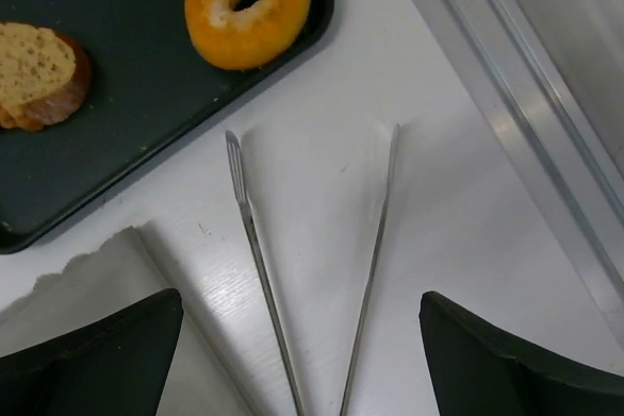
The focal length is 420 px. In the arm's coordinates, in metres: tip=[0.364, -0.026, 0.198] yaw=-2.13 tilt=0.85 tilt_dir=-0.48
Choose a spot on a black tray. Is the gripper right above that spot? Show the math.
Black tray: pixel (154, 89)
Going straight down, the gripper lands at: (329, 266)
Gap right in the image ≈ -0.141 m
Gap up in the image ≈ 0.142 m
Image right, in the arm's axes = (cos(yaw), sin(yaw)) = (cos(-2.13), sin(-2.13)) = (-0.531, -0.848)
Image up, in the arm's axes = (-sin(yaw), cos(yaw)) = (0.848, -0.531)
Move = gap right × image right + gap up × image up = -0.141 × (-0.531, -0.848) + 0.142 × (0.848, -0.531) = (0.195, 0.044) m
Goal = tip + move = (0.364, -0.026) + (0.195, 0.044) = (0.559, 0.018) m
Distance to move = √(0.195² + 0.044²) = 0.200 m
Lined up (within 0.02 m)? 0.200 ≥ 0.02, so no
